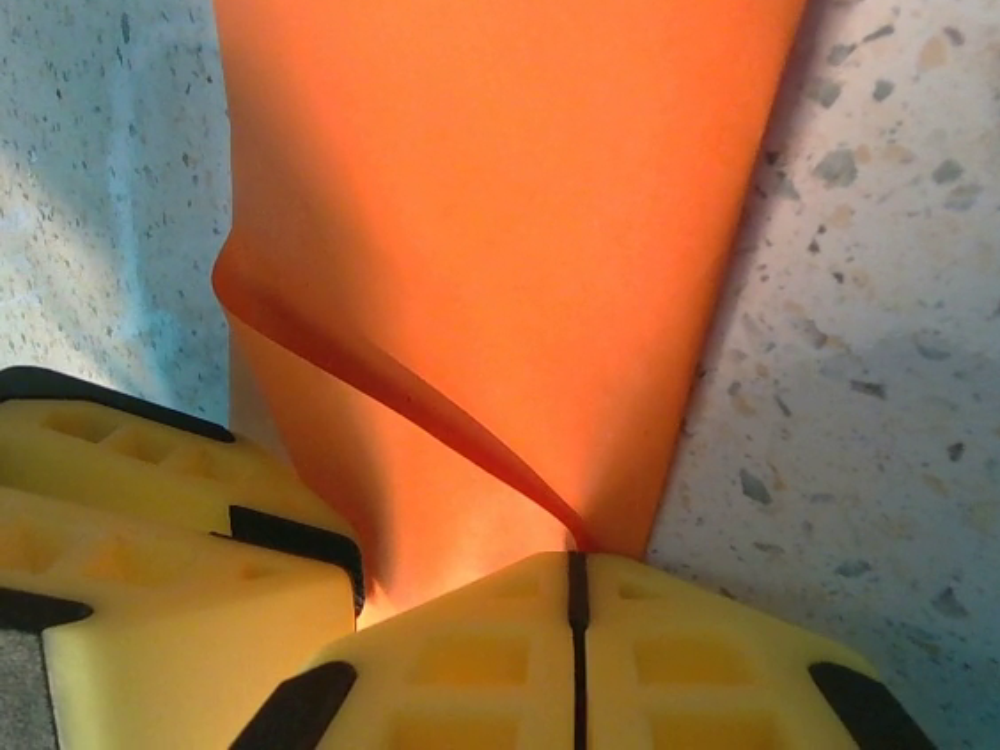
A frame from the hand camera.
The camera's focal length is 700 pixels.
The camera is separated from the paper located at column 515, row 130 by 8.3 cm.
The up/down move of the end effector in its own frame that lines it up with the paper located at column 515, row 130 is 5.7 cm up.
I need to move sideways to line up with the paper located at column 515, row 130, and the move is 0.8 cm left.
